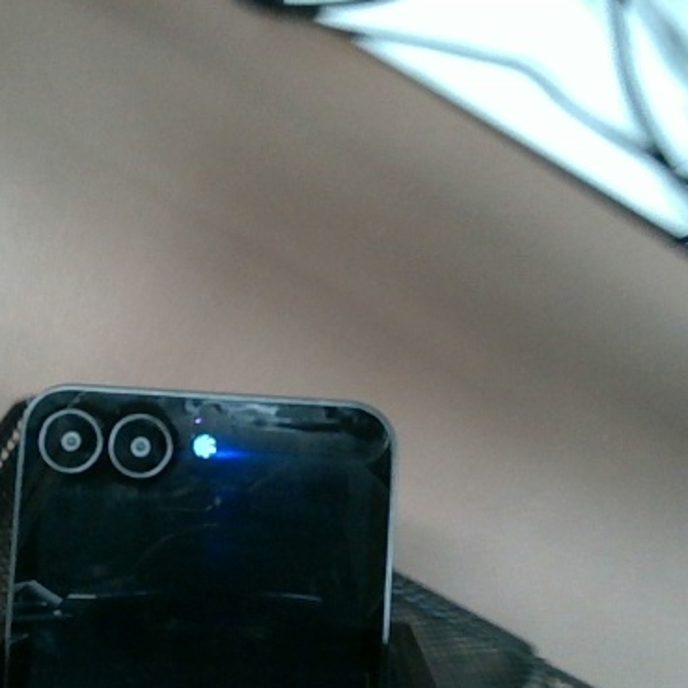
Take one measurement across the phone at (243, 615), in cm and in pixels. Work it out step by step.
Real span ≈ 7.5 cm
Edges: (10, 601), (388, 624)
Apparent span = √((388 − 10)² + (624 − 601)²) = 379 px
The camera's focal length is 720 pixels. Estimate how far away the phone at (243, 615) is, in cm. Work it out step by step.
Depth = focal length × real span / apparent span = 720 × 7.5 / 379 = 14.2 cm
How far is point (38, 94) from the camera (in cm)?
28.2
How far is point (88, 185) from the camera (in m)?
0.286
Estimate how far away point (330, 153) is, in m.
0.305
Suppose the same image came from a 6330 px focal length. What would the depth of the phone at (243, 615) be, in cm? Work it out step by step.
Depth = focal length × real span / apparent span = 6330 × 7.5 / 379 = 125.3 cm
